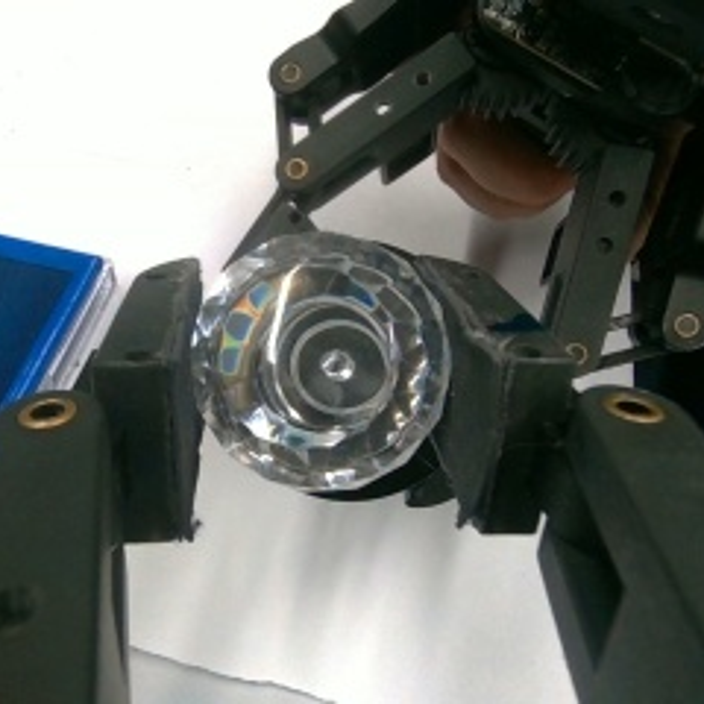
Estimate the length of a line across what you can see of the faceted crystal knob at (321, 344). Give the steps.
True size ≈ 3.7 cm
Opposite edges: (321, 233), (321, 488)
Size in the image = 488 − 233 = 255 px
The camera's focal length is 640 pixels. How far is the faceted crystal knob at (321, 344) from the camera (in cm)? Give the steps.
Depth = focal length × true size / size in the image = 640 × 3.7 / 255 = 9.3 cm
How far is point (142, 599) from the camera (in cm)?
18.3
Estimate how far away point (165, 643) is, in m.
0.177
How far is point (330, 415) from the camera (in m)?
0.093
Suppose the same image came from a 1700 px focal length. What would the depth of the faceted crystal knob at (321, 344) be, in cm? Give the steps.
Depth = focal length × true size / size in the image = 1700 × 3.7 / 255 = 24.7 cm
